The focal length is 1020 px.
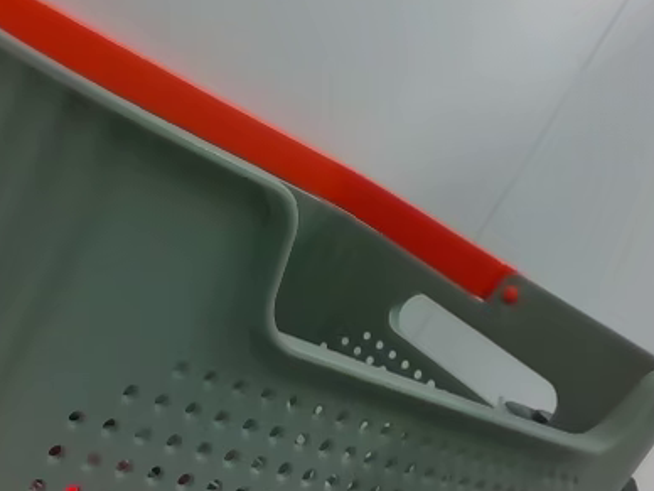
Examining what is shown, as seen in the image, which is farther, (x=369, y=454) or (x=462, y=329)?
(x=462, y=329)

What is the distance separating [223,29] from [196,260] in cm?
30.4

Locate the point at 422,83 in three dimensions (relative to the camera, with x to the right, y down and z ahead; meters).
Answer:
(0.057, -0.098, 0.629)

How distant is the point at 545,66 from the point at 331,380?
45.7cm

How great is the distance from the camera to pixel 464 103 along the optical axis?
0.66 meters

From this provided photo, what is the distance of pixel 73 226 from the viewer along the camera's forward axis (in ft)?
0.73

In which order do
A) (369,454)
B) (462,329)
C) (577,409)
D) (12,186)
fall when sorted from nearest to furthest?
1. (12,186)
2. (369,454)
3. (577,409)
4. (462,329)

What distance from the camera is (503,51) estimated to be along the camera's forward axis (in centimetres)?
66.1

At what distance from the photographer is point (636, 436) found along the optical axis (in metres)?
0.40

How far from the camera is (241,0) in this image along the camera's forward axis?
523mm

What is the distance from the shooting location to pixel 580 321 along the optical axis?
1.647 ft

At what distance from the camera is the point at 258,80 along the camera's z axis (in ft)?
1.81

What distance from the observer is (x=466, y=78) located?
25.59 inches

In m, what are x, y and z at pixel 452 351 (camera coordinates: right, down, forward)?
(0.095, 0.081, 0.788)

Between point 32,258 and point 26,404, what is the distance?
37mm

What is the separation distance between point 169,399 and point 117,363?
0.02 metres

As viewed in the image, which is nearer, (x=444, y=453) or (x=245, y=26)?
(x=444, y=453)
